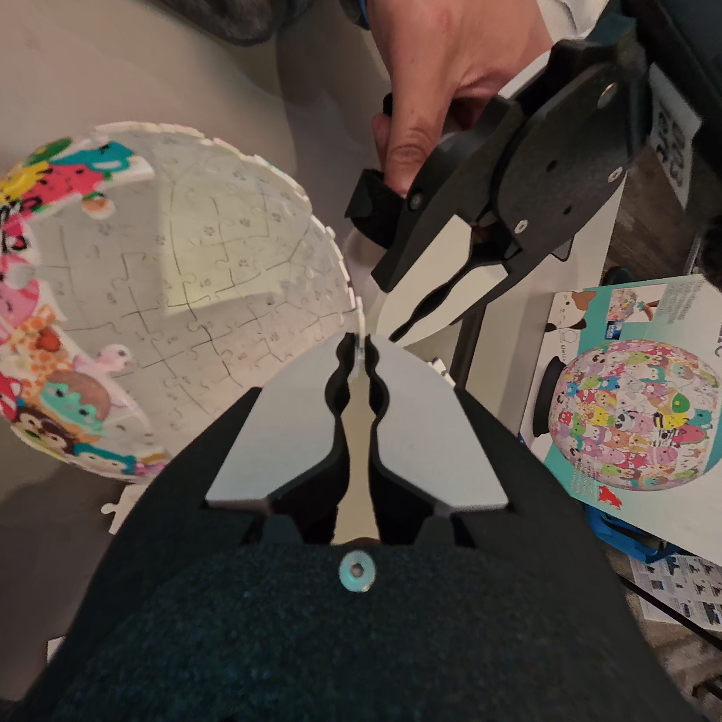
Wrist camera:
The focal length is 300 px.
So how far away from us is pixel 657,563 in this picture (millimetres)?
1497 mm

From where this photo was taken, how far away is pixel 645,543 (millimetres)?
1272 mm

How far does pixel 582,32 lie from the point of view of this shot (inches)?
11.6 in

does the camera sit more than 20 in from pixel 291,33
no

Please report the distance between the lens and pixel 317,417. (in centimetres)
8.3 cm

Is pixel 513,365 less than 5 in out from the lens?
no

